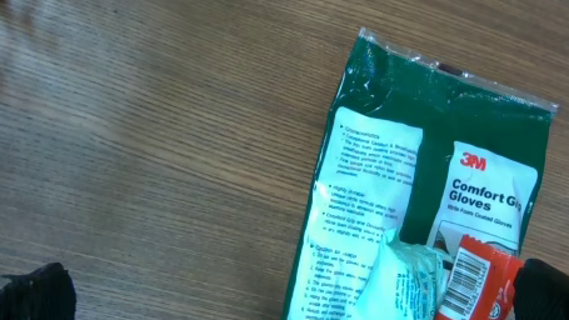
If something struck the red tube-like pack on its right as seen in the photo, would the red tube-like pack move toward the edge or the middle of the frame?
the middle

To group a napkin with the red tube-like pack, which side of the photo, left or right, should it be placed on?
right

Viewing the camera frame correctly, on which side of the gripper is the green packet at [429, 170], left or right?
right

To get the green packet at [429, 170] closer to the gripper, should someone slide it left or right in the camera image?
left

